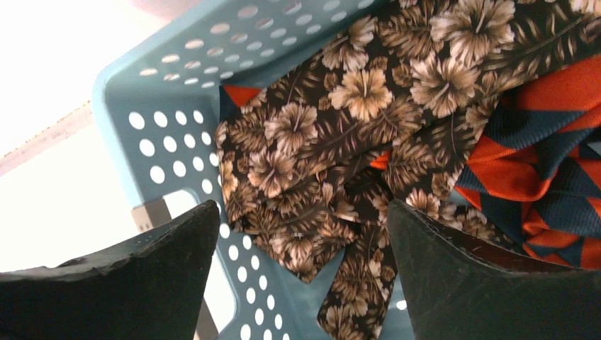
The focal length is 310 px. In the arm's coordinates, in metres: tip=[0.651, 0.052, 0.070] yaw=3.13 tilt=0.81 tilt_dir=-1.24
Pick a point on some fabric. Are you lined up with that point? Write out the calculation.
Fabric: at (395, 91)
Spot straight below the gripper: (322, 192)
Error right in the picture ≈ 0.040 m
Error up in the picture ≈ 0.055 m
Picture right, in the arm's axes = (cos(yaw), sin(yaw)) = (cos(3.13), sin(3.13)) = (-1.000, 0.012)
Picture up, in the arm's axes = (-sin(yaw), cos(yaw)) = (-0.012, -1.000)
Move = error right × picture right + error up × picture up = 0.040 × (-1.000, 0.012) + 0.055 × (-0.012, -1.000) = (-0.041, -0.055) m
Target = tip + move = (0.651, 0.052) + (-0.041, -0.055) = (0.610, -0.003) m
Length of the move = √((-0.041)² + (-0.055)²) = 0.069 m
Lined up (within 0.02 m)? 0.069 ≥ 0.02, so no
